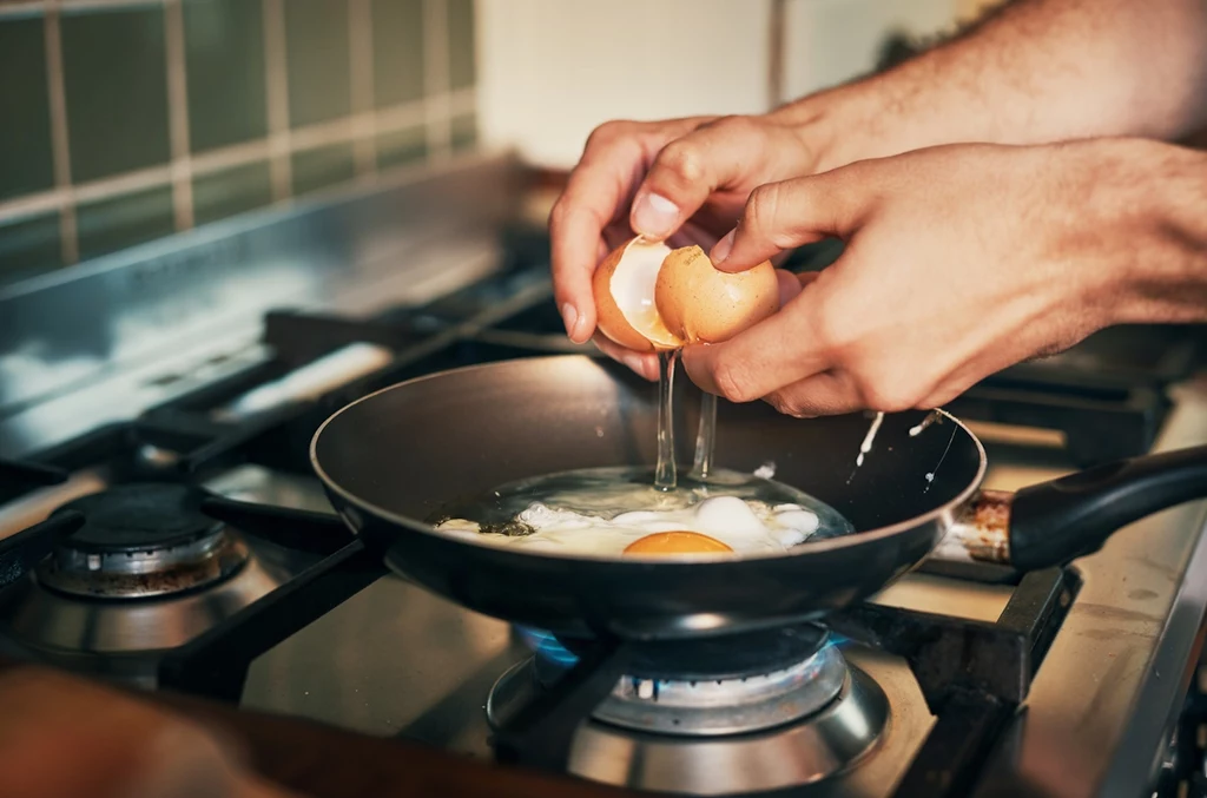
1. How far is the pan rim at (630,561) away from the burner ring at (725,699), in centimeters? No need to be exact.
8cm
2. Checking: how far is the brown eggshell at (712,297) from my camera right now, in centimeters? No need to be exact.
73cm
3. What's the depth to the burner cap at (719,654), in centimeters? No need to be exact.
66cm
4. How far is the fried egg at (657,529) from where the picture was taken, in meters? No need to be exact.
0.73m
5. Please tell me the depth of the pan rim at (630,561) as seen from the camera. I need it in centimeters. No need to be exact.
59cm
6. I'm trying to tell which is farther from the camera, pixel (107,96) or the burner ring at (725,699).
pixel (107,96)
